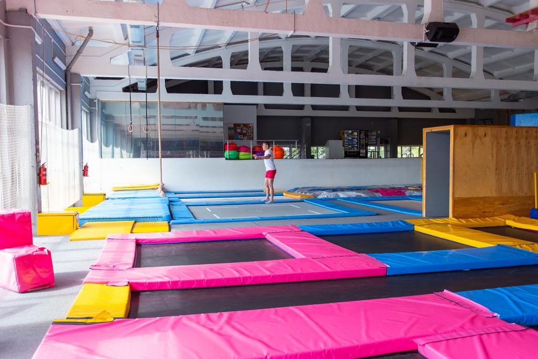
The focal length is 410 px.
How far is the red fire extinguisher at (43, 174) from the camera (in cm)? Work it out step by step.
Edge pixels: (42, 163), (43, 185)
Actual size ≈ 31.3 cm
Size in pixels = √((43 − 42)² + (185 − 163)²) = 22 px
Distance from the camera = focal length × actual size ÷ size in pixels = 410 × 31.3 ÷ 22 = 583.3 cm
